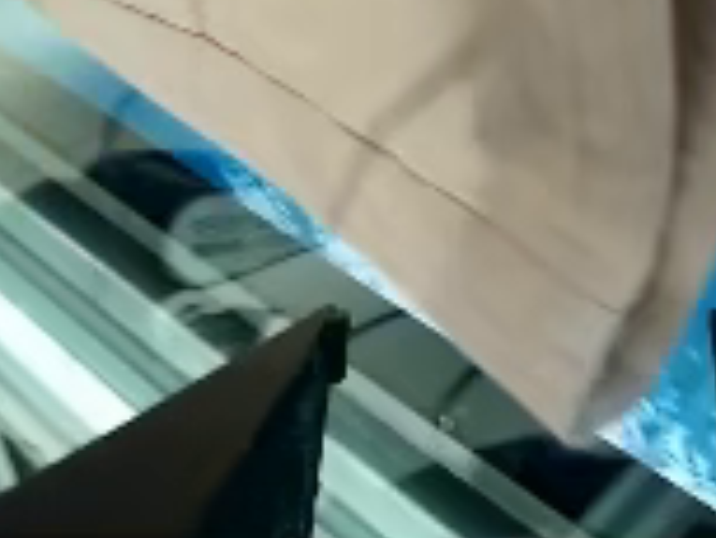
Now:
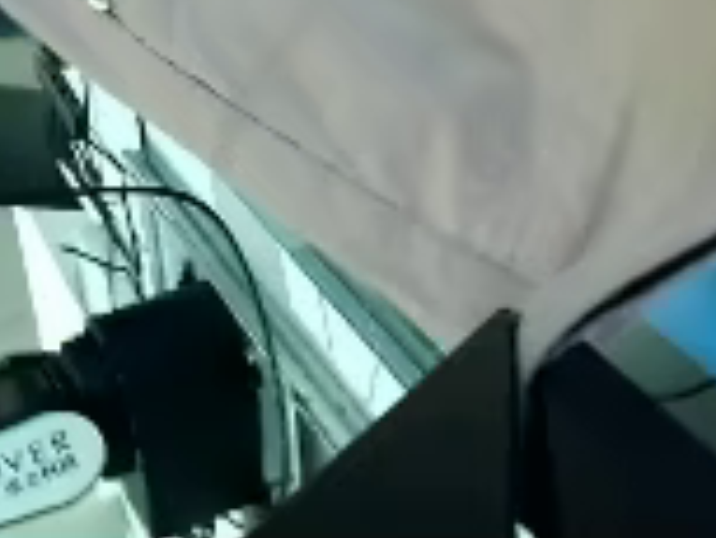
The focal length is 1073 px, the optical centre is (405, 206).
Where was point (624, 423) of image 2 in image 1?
on the gripper
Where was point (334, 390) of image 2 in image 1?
[24, 384]
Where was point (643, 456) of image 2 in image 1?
on the gripper
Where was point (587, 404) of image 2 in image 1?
on the gripper
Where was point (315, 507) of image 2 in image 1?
on the gripper
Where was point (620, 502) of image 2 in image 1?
on the gripper
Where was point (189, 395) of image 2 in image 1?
out of view
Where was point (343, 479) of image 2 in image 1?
on the gripper
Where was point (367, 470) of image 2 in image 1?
on the gripper
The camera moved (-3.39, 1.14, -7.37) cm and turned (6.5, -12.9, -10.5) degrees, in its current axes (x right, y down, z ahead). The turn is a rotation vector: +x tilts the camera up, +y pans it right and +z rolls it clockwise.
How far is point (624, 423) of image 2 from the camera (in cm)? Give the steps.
Same point in image 1: it moves with the camera, so can't triangulate
Estimated depth ~ 12.2 cm
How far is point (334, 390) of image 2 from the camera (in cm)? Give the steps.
Same point in image 1: (24, 384)
Lens distortion: small
With the camera's turn undone = (24, 384) rotated by (-6.5, 12.9, 10.5) degrees = (238, 449)
Parallax in x = 238 - 334 = -96 px
Pixels from centre = 238 - 405 = -167 px
Depth = (focal length * move right - pixels from centre * move ahead) / parallax = (1073 * (-3.39) - (-167) * (-7.37)) / (-96) = (-3637.47 - 1230.79) / (-96) = -4868.26 / (-96) = 50.7 cm
